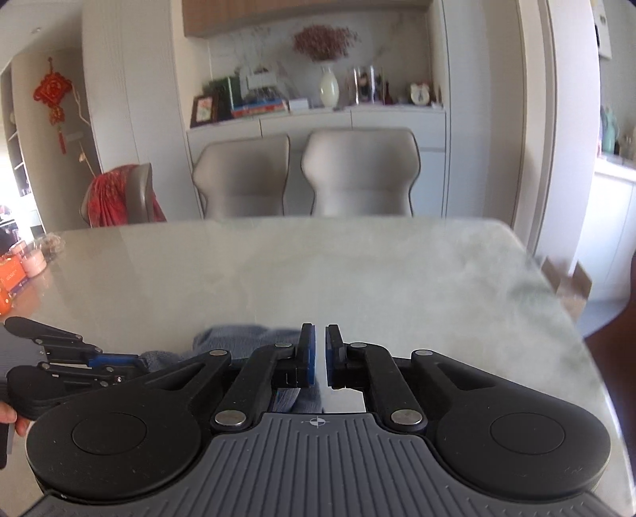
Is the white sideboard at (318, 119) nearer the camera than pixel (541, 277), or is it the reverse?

pixel (541, 277)

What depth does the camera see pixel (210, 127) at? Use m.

1.274

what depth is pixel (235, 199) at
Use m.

1.232

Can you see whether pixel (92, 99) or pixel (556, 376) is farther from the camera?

pixel (92, 99)

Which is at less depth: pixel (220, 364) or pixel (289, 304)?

pixel (220, 364)

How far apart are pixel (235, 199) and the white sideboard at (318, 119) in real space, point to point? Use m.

0.505

